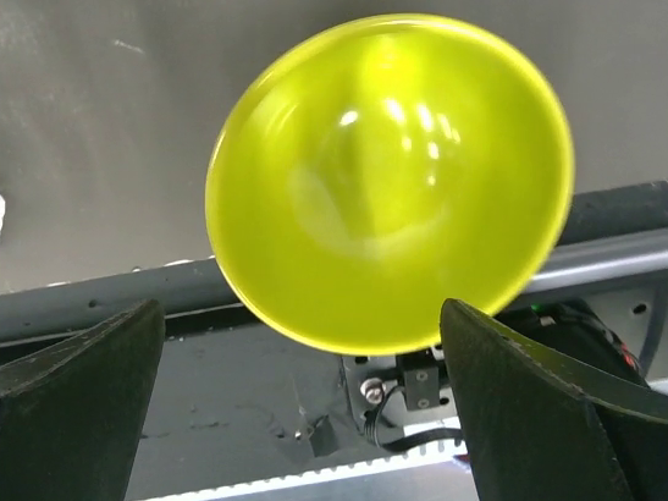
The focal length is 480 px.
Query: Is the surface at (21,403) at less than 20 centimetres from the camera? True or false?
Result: true
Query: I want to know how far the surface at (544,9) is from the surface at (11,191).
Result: I get 217 millimetres.
